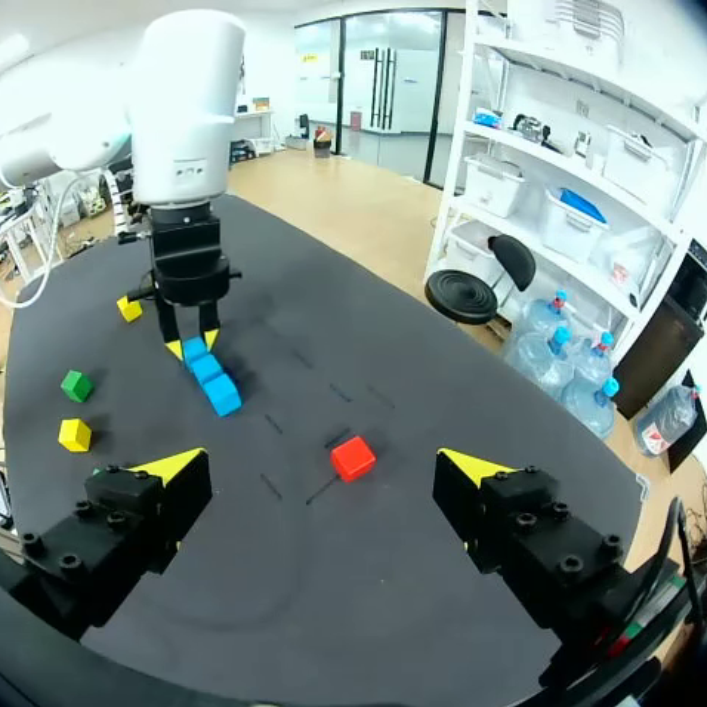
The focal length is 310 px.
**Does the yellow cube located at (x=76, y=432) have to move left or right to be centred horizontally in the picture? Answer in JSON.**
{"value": "right"}

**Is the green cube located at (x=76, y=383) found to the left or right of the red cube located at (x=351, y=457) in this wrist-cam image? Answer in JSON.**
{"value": "left"}

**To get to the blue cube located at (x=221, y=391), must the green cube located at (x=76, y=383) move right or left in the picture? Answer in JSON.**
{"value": "right"}

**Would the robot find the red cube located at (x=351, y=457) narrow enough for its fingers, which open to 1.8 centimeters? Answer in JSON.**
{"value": false}

